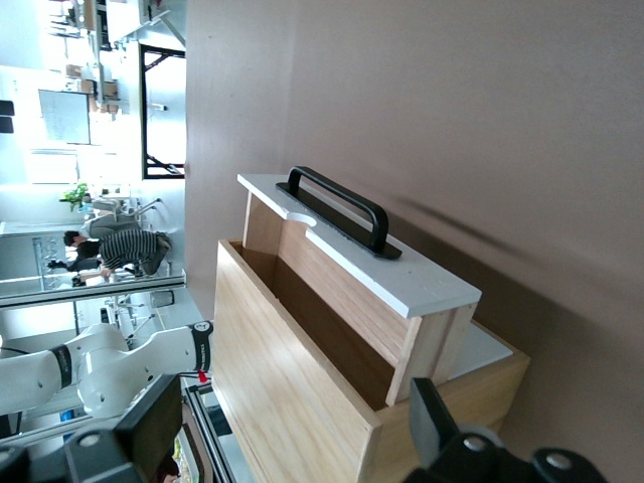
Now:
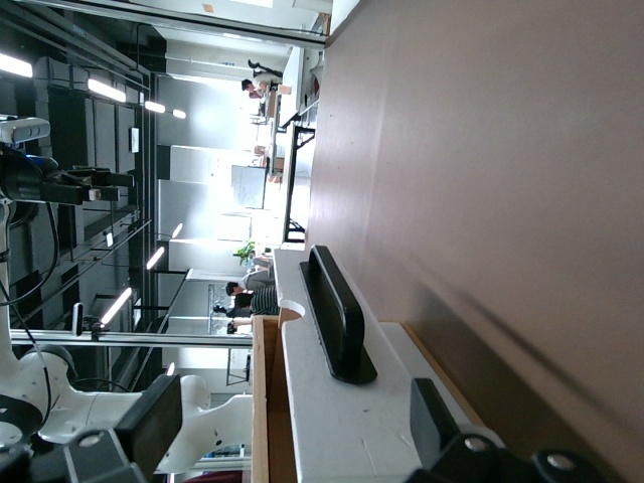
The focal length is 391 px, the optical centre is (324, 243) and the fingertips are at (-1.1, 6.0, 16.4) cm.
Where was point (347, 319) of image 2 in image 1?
[376, 215]
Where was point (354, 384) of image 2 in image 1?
[391, 260]
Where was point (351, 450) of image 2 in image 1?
[419, 291]
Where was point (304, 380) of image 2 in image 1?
[360, 261]
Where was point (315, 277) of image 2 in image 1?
[295, 194]
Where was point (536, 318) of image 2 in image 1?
[471, 206]
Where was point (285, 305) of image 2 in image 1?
[291, 217]
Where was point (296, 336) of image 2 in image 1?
[326, 236]
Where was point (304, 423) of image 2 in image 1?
[383, 282]
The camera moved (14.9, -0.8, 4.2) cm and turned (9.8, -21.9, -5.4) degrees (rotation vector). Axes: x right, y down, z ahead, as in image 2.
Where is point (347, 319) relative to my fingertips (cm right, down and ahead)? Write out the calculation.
Same point in image 1: (376, 215)
Lens distortion: small
With the camera's turn undone = (376, 215) rotated by (-9.8, 21.9, 5.4) degrees = (545, 297)
Parallax in x = 545 - 347 = 198 px
Pixels from centre = 545 - 324 = 221 px
Depth = (focal length * move right - pixels from centre * move ahead) / parallax = (391 * 14.9 - 221 * 4.2) / 198 = (5825.9 - 928.2) / 198 = 4897.7 / 198 = 24.7 cm
Right of the camera = (x - centre x) * depth / focal length = (347 - 324) * 24.7 / 391 = 1.5 cm
Down from the camera = (y - centre y) * depth / focal length = (319 - 243) * 24.7 / 391 = 4.8 cm
Offset = (right, down, depth) - fingertips = (1.5, 4.8, 24.7) - (-1.1, 6.0, 16.4) = (2.6, -1.2, 8.3) cm
Would the fingertips close on that exact spot? no
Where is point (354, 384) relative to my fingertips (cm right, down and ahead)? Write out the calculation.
Same point in image 1: (391, 260)
Lens distortion: small
With the camera's turn undone = (391, 260) rotated by (-9.8, 21.9, 5.4) degrees = (563, 353)
Parallax in x = 563 - 354 = 209 px
Pixels from centre = 563 - 324 = 239 px
Depth = (focal length * move right - pixels from centre * move ahead) / parallax = (391 * 14.9 - 239 * 4.2) / 209 = (5825.9 - 1003.8) / 209 = 4822.1 / 209 = 23.1 cm
Right of the camera = (x - centre x) * depth / focal length = (354 - 324) * 23.1 / 391 = 1.8 cm
Down from the camera = (y - centre y) * depth / focal length = (384 - 243) * 23.1 / 391 = 8.3 cm
Offset = (right, down, depth) - fingertips = (1.8, 8.3, 23.1) - (-1.1, 6.0, 16.4) = (2.9, 2.3, 6.7) cm
Would the fingertips close on that exact spot? no
